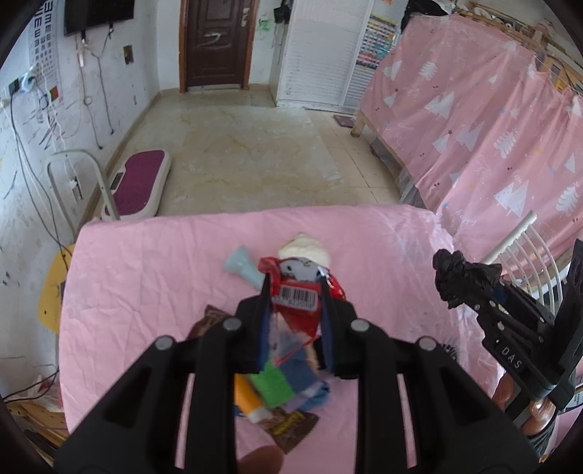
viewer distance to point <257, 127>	184 centimetres
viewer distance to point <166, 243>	24 centimetres
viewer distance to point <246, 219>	28 centimetres
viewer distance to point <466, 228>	100 centimetres
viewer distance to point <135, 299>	19 centimetres
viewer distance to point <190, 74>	204 centimetres
